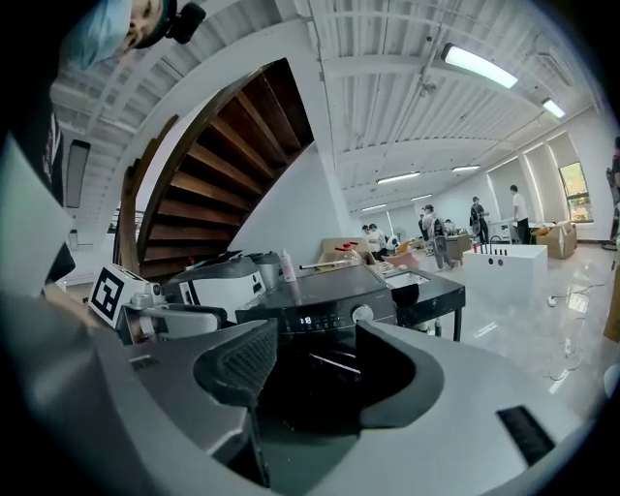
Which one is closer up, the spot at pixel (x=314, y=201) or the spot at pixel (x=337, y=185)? spot at pixel (x=314, y=201)
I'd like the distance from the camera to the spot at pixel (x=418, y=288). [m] 0.94
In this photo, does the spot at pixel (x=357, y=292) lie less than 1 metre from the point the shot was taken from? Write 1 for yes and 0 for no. 1
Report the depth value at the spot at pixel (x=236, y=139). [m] 1.10
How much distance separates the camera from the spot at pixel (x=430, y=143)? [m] 2.12
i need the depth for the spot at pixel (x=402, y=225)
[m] 5.63
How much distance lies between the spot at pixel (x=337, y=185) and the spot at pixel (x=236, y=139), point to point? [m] 1.81
